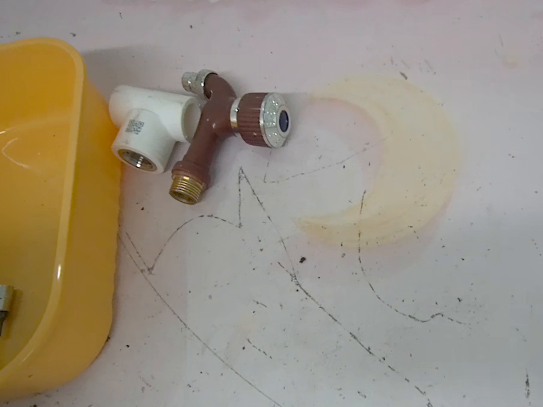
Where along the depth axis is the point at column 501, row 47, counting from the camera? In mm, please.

324 mm

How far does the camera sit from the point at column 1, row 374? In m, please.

0.244 m

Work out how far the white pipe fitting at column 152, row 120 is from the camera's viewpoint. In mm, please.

345 mm

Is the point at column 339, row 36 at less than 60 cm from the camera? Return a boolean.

true

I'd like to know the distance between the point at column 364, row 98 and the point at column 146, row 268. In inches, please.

8.3 in

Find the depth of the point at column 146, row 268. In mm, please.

328 mm

